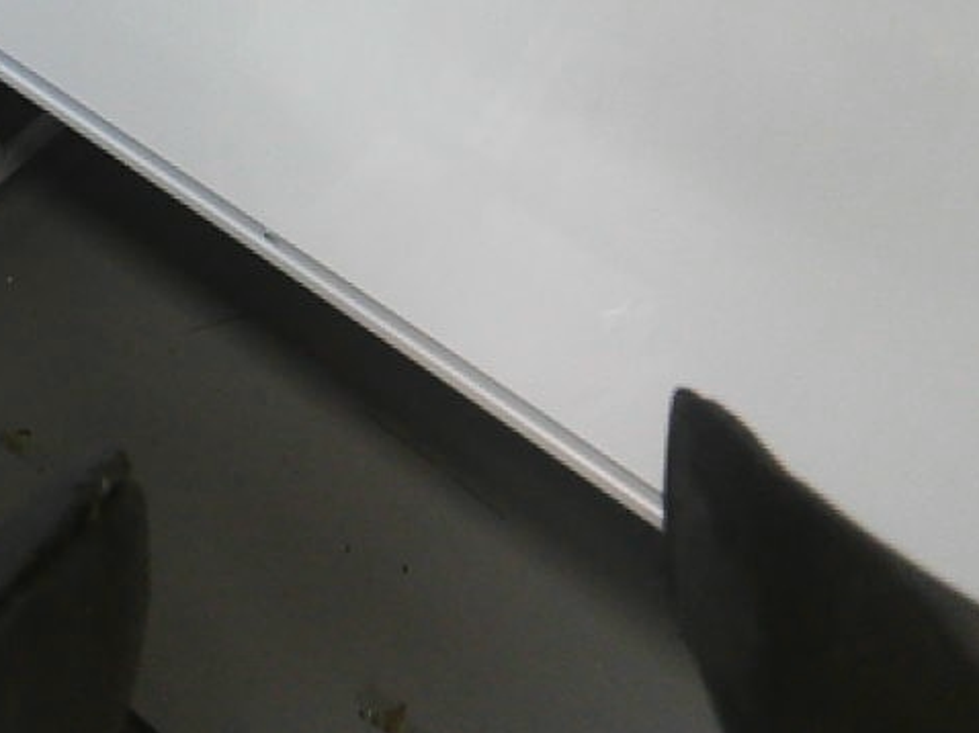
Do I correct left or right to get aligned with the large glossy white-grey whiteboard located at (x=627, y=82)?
For the large glossy white-grey whiteboard, it's right.
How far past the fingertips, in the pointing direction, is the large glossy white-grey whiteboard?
331 millimetres or so.
